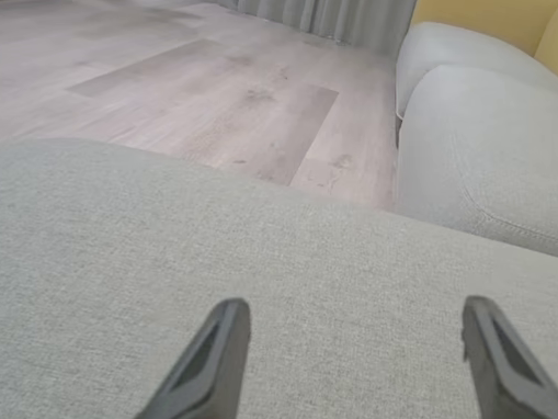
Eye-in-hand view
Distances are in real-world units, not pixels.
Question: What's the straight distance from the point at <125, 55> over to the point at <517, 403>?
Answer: It comes to 2.28m.

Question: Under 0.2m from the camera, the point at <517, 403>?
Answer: yes

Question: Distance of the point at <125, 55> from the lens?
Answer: I'd estimate 2.18m.

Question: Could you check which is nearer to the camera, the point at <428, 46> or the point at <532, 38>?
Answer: Looks like the point at <428, 46>.

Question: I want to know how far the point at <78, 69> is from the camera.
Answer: Maybe 1.91m.

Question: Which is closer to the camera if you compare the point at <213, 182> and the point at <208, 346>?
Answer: The closer one is the point at <208, 346>.

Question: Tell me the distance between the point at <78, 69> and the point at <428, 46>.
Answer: Estimated: 1.20m.

